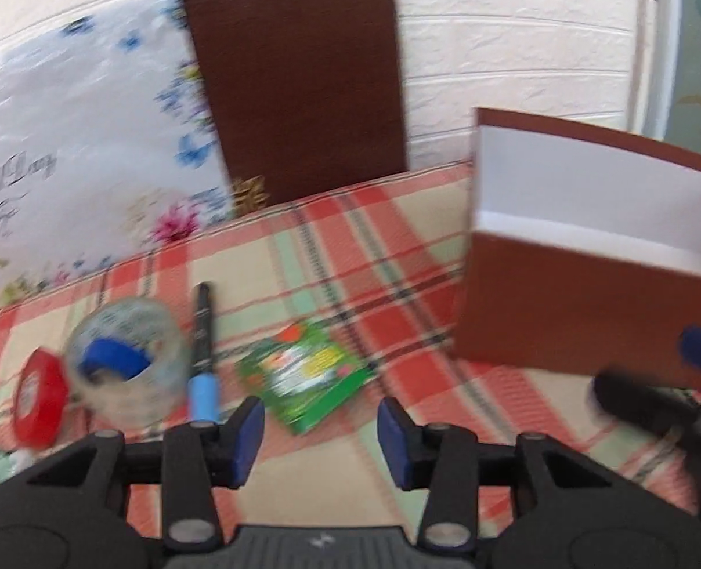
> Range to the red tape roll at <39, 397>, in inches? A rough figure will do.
approx. 9 in
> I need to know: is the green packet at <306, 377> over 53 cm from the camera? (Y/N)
N
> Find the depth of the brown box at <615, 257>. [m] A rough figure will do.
approx. 0.18 m
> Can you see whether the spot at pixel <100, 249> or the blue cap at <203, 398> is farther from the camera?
the spot at pixel <100, 249>
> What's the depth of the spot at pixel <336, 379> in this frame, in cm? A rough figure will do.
approx. 25 cm
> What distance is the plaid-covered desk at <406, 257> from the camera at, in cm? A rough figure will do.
approx. 35 cm
